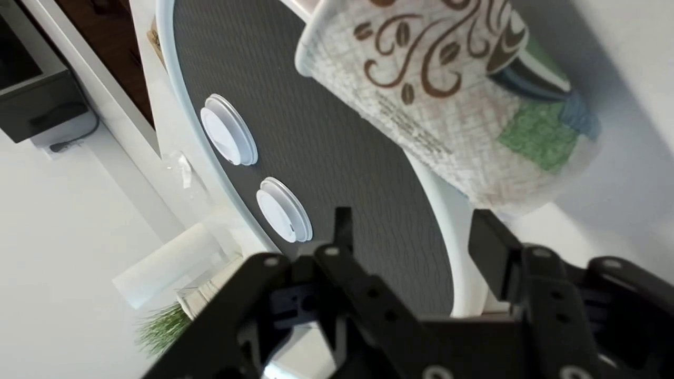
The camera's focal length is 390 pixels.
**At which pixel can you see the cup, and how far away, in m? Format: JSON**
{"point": [432, 99], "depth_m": 0.15}

